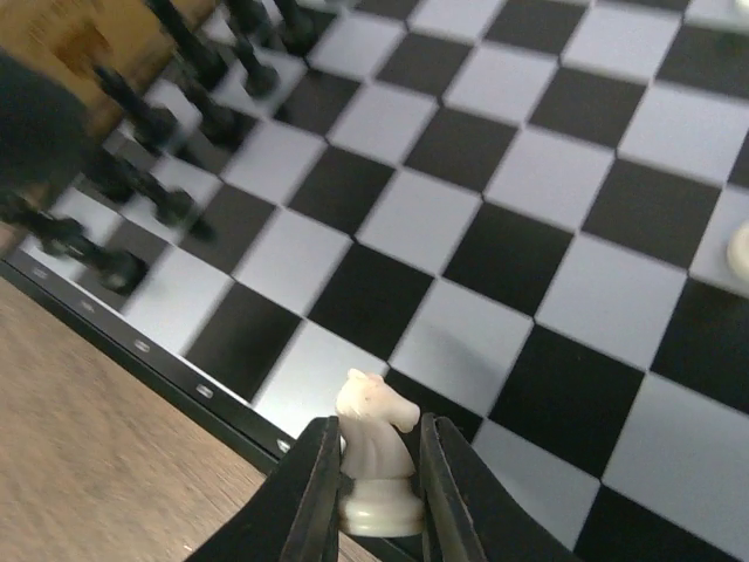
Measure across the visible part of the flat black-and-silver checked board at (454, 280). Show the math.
Physical size ≈ 24.3 cm
Edge pixels: (36, 280), (739, 280)
Size in pixels = 739 - 36 = 703 px
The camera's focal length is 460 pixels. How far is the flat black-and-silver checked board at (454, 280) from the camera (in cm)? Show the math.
Distance = focal length * physical size / size in pixels = 460 * 24.3 / 703 = 15.9 cm
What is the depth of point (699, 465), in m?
0.111
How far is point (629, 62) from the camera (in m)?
0.160
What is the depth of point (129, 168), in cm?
18.9
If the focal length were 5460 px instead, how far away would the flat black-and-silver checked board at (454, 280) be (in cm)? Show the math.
Distance = focal length * physical size / size in pixels = 5460 * 24.3 / 703 = 188.7 cm
